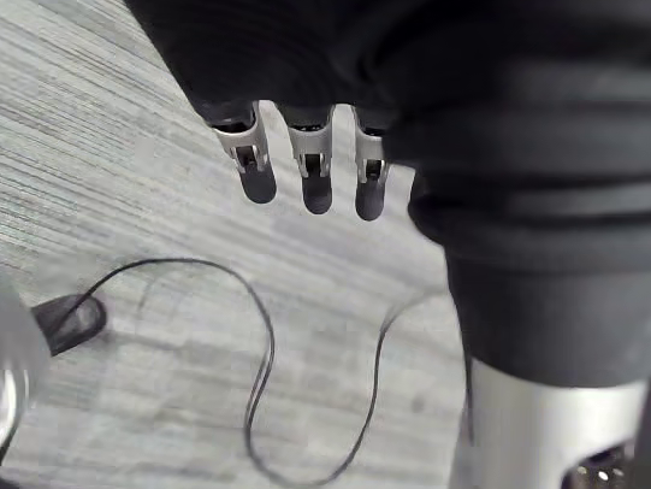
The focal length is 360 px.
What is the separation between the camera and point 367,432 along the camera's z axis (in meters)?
0.69

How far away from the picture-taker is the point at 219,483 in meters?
0.58

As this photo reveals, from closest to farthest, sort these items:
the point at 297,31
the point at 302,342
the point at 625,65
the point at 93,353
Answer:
the point at 625,65 < the point at 297,31 < the point at 93,353 < the point at 302,342

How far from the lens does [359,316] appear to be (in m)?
0.70

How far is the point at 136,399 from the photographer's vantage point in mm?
545

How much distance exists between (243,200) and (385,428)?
51.3cm

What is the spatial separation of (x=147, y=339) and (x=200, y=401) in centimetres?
12.6

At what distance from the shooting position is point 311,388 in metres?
0.65

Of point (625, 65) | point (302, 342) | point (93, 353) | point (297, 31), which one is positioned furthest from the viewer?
point (302, 342)

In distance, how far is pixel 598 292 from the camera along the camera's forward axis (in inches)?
1.81

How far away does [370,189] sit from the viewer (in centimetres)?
16.5

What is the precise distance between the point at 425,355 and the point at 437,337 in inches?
1.96

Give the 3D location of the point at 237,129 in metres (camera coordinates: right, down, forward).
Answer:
(-0.028, -0.037, 0.121)

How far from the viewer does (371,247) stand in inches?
28.54

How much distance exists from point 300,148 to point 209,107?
5.5 centimetres

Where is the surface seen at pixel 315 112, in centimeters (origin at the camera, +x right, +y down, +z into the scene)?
(-0.3, -4.0, 11.1)

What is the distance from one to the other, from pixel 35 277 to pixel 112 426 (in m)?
0.23

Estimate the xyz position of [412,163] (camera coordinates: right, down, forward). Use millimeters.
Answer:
(14, -13, 59)

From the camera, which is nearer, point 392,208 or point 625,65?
point 625,65

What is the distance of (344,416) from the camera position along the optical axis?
67.1 centimetres

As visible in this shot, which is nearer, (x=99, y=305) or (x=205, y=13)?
(x=205, y=13)

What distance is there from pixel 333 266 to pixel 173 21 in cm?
62.7
